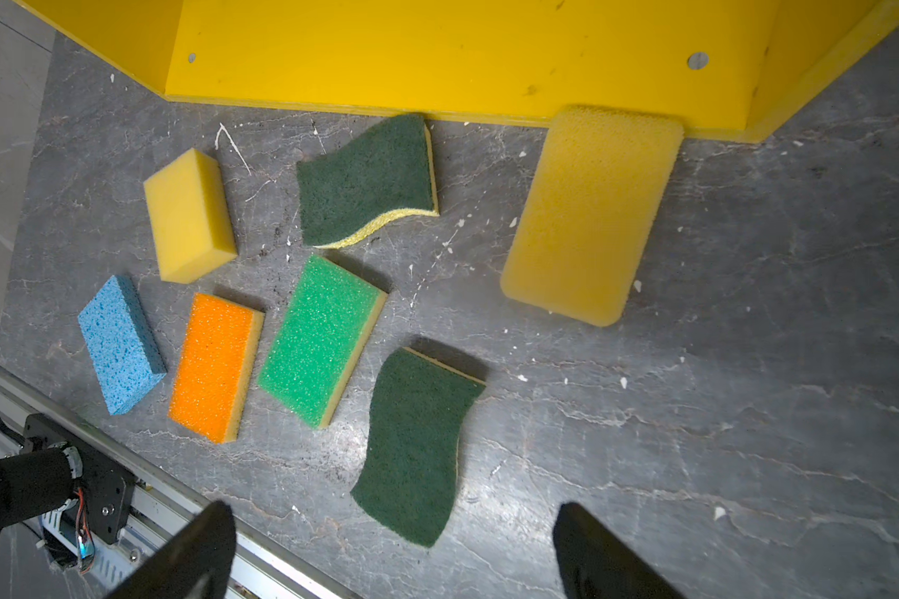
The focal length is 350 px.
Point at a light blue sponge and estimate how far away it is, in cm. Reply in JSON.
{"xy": [121, 344], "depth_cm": 37.1}
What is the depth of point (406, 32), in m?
0.273
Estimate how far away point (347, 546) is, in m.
0.281
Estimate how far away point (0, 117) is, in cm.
51.4
